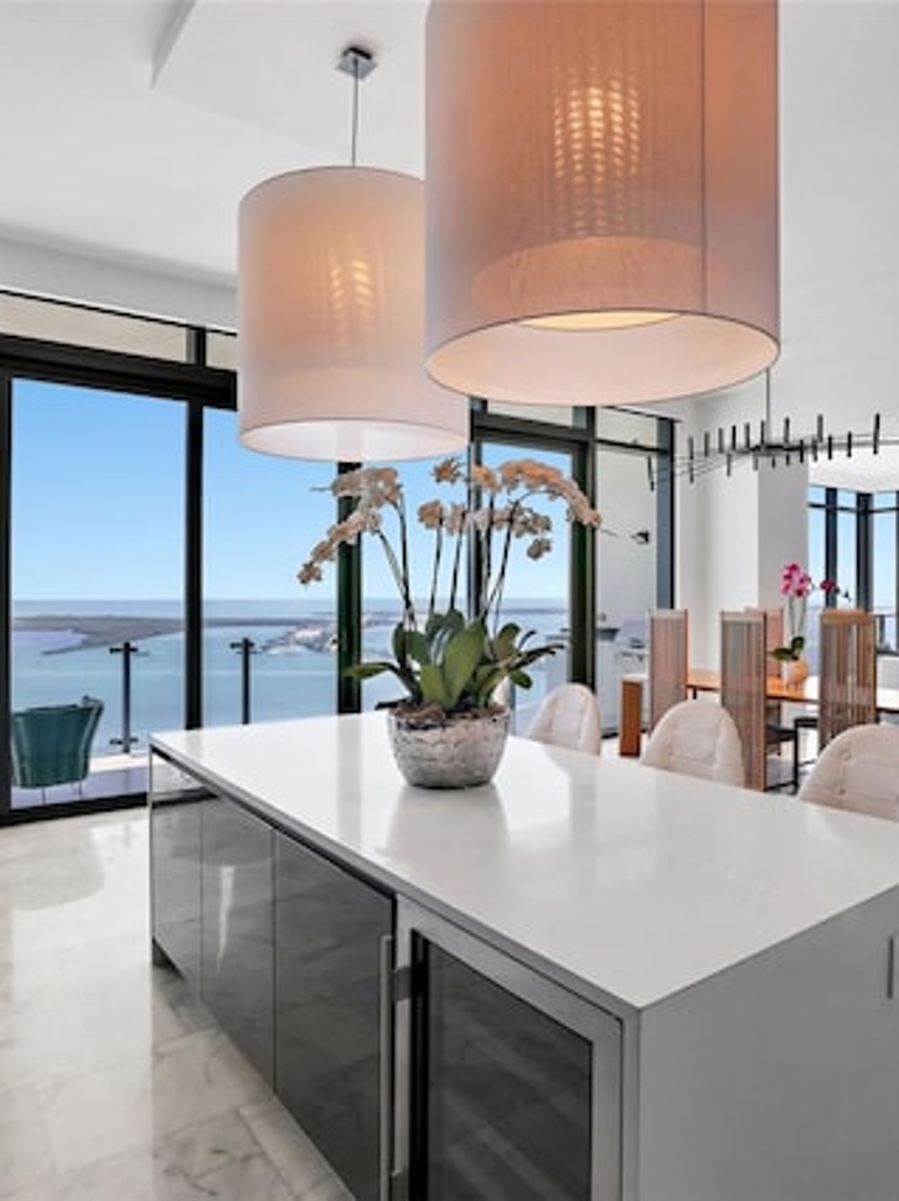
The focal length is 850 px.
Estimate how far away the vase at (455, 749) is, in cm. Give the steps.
Endpoints: (388, 735), (508, 737)
Actual size ≈ 28.7 cm
Apparent size = √((508 − 388)² + (737 − 735)²) = 120 px
Depth = focal length × actual size ÷ apparent size = 850 × 28.7 ÷ 120 = 203.3 cm
